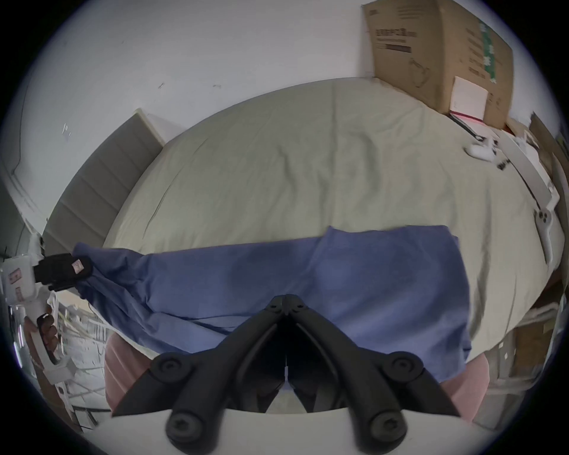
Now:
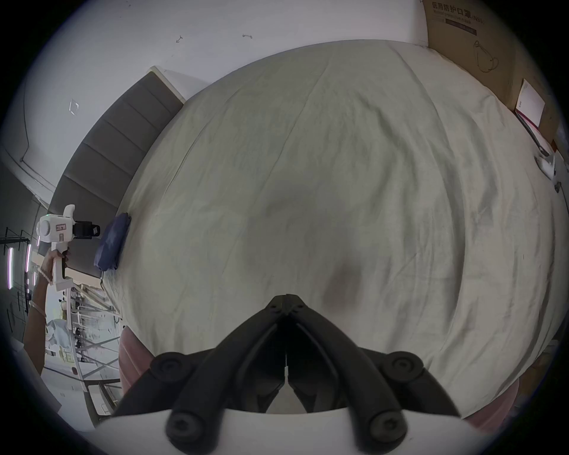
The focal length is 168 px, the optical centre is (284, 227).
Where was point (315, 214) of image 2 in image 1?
[230, 232]
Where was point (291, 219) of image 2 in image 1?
[218, 236]
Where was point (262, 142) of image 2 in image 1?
[210, 189]
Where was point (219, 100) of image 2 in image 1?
[189, 150]
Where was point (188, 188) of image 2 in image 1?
[163, 221]
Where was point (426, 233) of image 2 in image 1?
[295, 234]
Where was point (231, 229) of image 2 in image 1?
[187, 245]
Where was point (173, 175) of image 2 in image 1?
[153, 212]
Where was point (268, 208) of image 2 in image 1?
[207, 231]
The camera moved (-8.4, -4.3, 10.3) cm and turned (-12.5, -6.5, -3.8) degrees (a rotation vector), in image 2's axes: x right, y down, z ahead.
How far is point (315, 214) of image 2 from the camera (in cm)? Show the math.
Match in image 1: (230, 232)
Lens distortion: small
Without the rotation = (230, 232) rotated by (12.5, 6.5, 3.8) degrees = (251, 192)
Parallax in x = 251 - 315 = -64 px
Pixels from centre = 251 - 284 = -33 px
Depth = (focal length * move right - pixels from centre * move ahead) / parallax = (168 * (-8.4) - (-33) * 10.3) / (-64) = (-1411.2 - (-339.9)) / (-64) = -1071.3 / (-64) = 16.7 cm
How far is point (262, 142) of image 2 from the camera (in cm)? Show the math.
Match in image 1: (210, 189)
Lens distortion: too large to triangulate
Estimated depth: about 23.2 cm
